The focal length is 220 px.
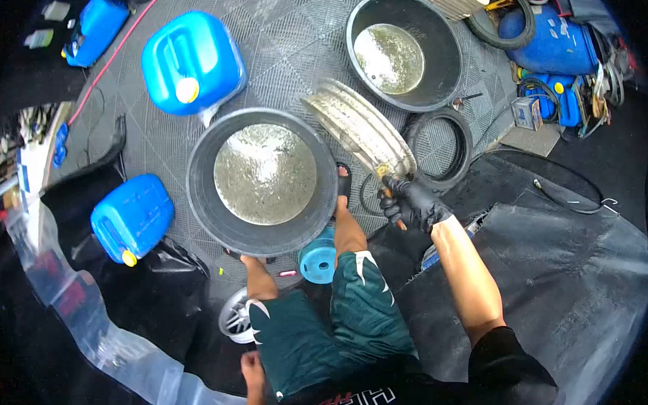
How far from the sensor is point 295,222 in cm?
103.8

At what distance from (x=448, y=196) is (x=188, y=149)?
135.2cm

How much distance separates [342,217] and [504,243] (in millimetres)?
662

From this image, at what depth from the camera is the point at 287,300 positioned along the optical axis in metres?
0.67

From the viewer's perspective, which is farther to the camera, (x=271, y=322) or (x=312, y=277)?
(x=312, y=277)

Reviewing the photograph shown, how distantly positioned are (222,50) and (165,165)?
26.62 inches

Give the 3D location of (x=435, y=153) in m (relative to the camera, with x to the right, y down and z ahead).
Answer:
(0.596, -0.262, 1.052)

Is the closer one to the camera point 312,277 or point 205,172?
point 205,172

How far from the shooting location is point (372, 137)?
0.45 meters

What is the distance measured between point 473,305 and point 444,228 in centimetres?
14.4

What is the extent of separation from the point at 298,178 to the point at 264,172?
0.16 meters

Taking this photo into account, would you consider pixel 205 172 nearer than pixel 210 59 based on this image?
No

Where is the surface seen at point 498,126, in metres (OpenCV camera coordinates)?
(1.098, -0.474, 1.007)

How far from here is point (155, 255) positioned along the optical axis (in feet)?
3.11

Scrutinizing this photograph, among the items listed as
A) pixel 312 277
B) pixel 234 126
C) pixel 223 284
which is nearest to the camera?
pixel 234 126

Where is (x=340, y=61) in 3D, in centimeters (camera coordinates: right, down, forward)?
(7.1, -61.9, 82.6)

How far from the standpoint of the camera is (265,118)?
0.77 metres

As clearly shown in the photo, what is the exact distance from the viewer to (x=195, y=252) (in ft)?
3.56

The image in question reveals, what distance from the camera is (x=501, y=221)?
67.7 centimetres

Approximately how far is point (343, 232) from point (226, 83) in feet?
2.17

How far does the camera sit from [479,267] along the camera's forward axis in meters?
0.29

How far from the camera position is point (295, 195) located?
1.04 metres

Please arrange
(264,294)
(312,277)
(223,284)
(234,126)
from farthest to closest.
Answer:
(223,284)
(312,277)
(234,126)
(264,294)
